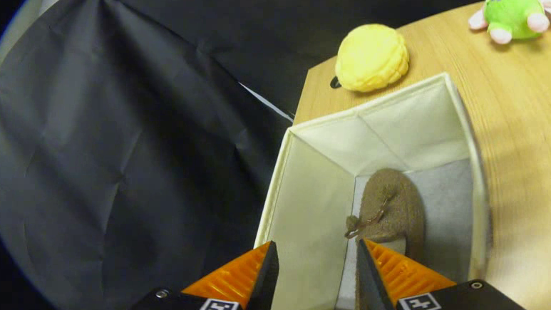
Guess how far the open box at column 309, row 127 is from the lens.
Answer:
Approximately 25.2 cm
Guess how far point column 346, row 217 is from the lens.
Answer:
Approximately 31.3 cm
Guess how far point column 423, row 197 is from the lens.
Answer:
Approximately 25.9 cm
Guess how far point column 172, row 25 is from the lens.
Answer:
Approximately 70.9 cm
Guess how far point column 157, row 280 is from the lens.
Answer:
Approximately 64.4 cm
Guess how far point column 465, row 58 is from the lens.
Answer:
Approximately 28.4 cm
